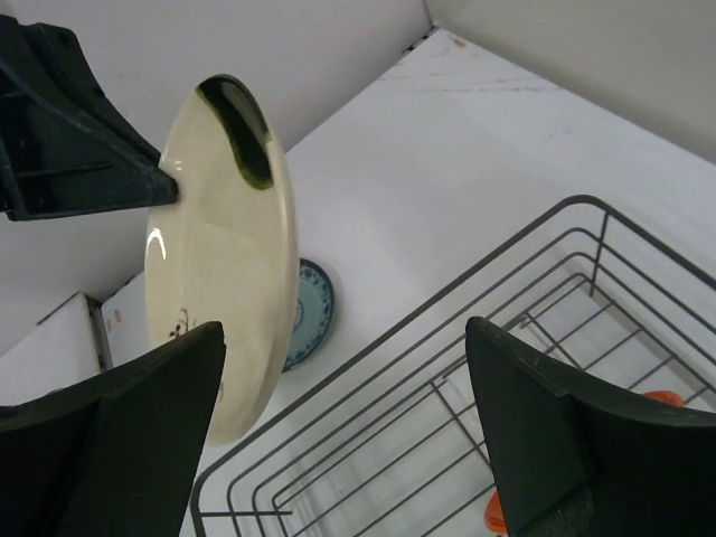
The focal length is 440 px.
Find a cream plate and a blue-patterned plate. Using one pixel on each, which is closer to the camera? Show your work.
Cream plate: pixel (222, 252), depth ≈ 20.0 cm
Blue-patterned plate: pixel (317, 299), depth ≈ 52.9 cm
Depths: 20.0 < 52.9
Answer: cream plate
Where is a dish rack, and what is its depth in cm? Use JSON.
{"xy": [376, 453], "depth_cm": 42.3}
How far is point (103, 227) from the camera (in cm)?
67.5
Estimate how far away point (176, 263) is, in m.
0.232
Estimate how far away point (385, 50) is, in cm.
72.0
